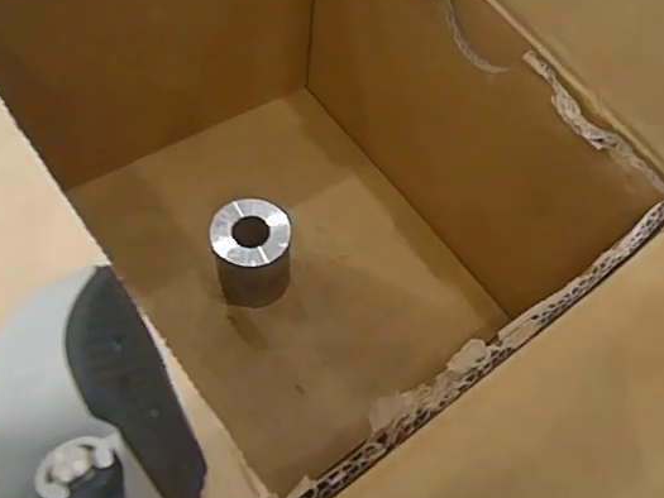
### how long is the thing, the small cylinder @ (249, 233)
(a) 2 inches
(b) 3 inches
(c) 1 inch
a

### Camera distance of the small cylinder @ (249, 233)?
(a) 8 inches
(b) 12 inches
b

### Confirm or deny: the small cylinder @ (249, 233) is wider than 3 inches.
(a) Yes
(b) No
b

